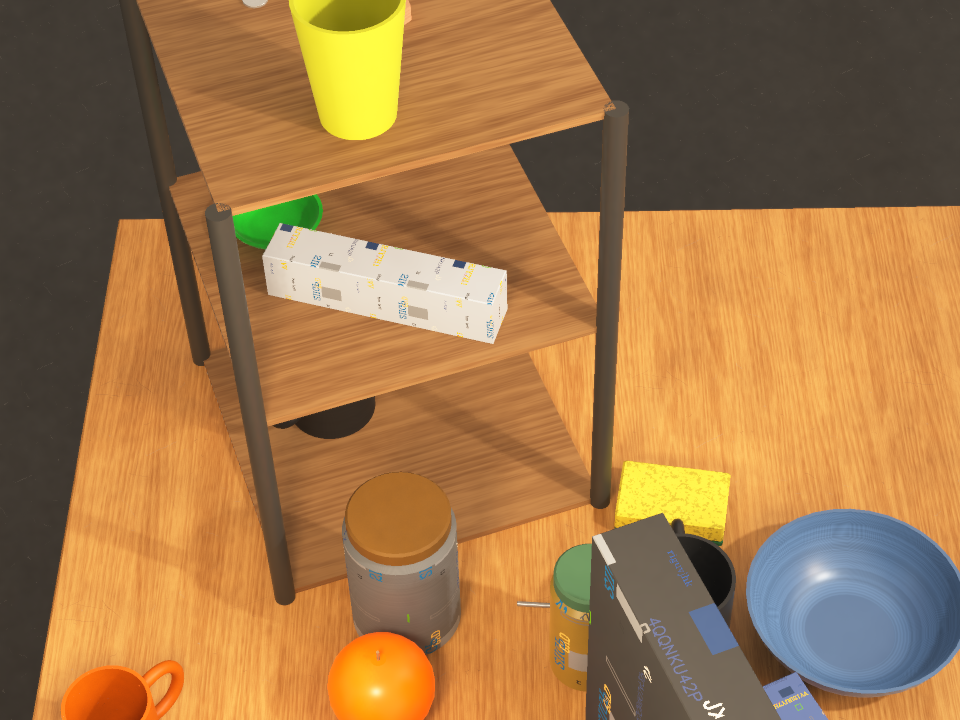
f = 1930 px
Operator: Give an estimate of the distance between the bowl at (855, 602) and the box at (386, 282). Give it in meters. Tell me briefly.
Robot: Approximately 0.47 m.
Operator: Between the sponge at (674, 497) and the surface at (744, 383), how far is it (meters)? Tell me briefly.
Robot: Estimated: 0.17 m.
Operator: Depth to the bowl at (855, 602), please. Give it in meters. Tell me briefly.
Robot: 1.58 m, roughly.
Operator: How far into the scene is the sponge at (674, 497), counting from the camera (meters)? Tell me briefly.
Robot: That's 1.63 m.
Operator: Which one is closer up, the surface at (744, 383) or the surface at (603, 645)? Tell me briefly.
Robot: The surface at (603, 645).
Operator: Check which of the surface at (193, 448) and the box at (386, 282) is farther from the camera. Tell me briefly.
Robot: Looks like the surface at (193, 448).
